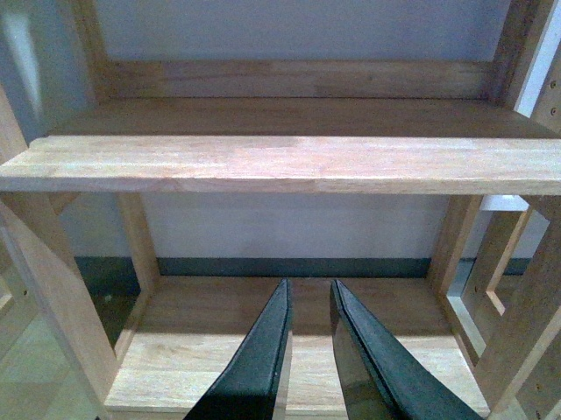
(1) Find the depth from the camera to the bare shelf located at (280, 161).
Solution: The depth of the bare shelf located at (280, 161) is 352 mm.
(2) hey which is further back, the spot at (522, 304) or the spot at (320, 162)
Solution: For the spot at (522, 304) versus the spot at (320, 162), the deeper object is the spot at (522, 304).
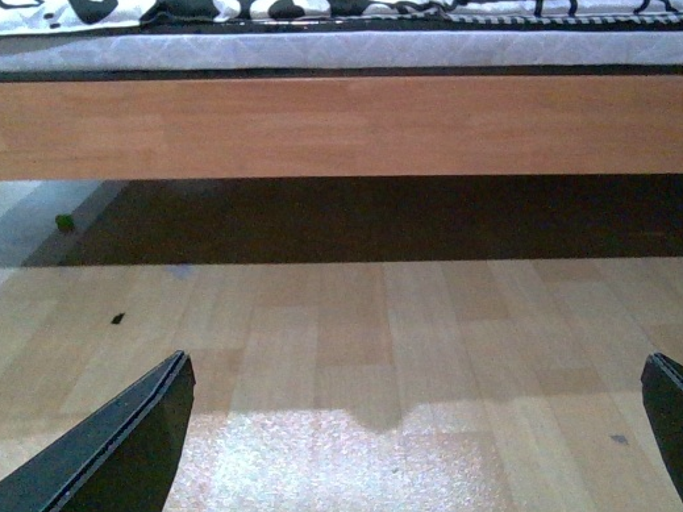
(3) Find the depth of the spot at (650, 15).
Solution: The depth of the spot at (650, 15) is 839 mm.
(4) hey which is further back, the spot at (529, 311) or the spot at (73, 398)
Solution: For the spot at (529, 311) versus the spot at (73, 398), the deeper object is the spot at (529, 311).
